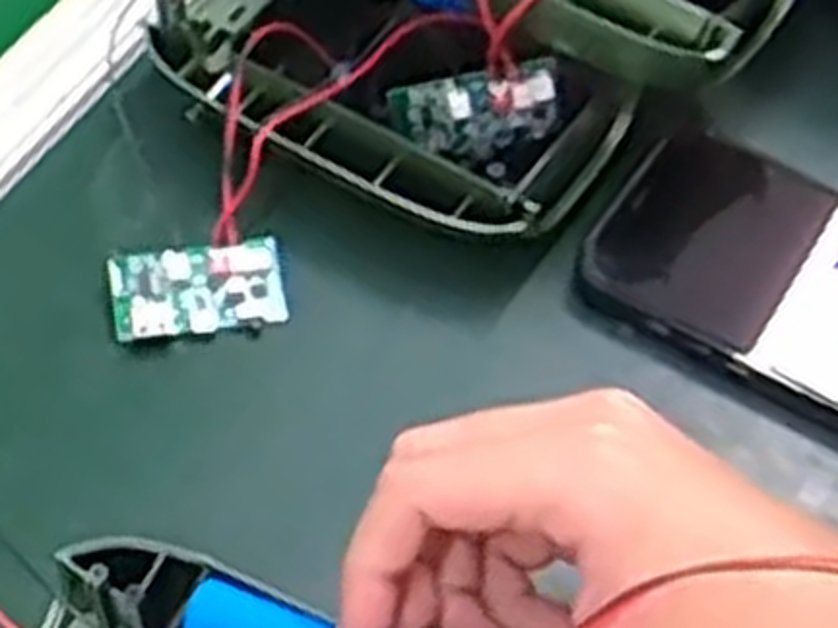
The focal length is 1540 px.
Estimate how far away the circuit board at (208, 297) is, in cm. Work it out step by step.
Opposite edges: (109, 302), (283, 280)
Actual size ≈ 5.7 cm
Apparent size = √((283 − 109)² + (302 − 280)²) = 175 px
Depth = focal length × actual size / apparent size = 1540 × 5.7 / 175 = 50.2 cm
